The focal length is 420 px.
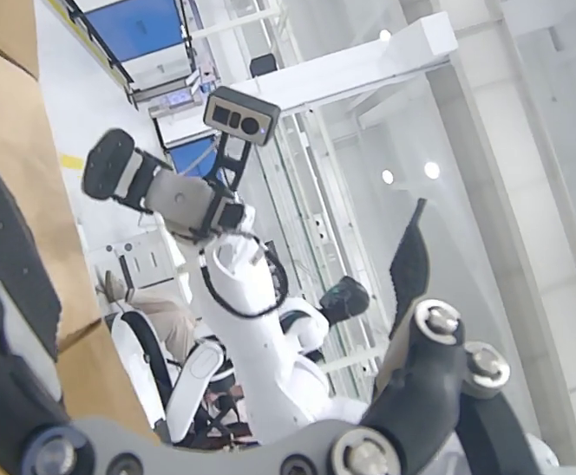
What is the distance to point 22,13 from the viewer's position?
31.5 cm

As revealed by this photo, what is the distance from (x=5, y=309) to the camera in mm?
73

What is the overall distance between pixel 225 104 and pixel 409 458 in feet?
1.12

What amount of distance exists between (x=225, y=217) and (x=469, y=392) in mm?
288

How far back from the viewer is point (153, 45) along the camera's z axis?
4292 mm

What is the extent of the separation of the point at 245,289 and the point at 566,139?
5.51m

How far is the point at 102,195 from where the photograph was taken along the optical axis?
31.1 centimetres

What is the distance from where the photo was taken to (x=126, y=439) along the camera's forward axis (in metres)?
0.07

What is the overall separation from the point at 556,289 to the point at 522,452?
597.2 centimetres

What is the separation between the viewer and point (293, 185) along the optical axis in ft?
23.78

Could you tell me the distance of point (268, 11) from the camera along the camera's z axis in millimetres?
6229

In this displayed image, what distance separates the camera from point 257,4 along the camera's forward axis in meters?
6.20

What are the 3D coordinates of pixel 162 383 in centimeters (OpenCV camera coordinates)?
(-64.8, 76.4, 217.5)

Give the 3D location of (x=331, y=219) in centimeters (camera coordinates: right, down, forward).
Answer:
(74.1, -32.1, 742.3)

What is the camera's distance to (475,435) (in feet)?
0.29

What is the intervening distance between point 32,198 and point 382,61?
5525mm

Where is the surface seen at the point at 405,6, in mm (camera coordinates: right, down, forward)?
(1460, -2840, 5065)

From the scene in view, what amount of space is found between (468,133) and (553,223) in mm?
1335
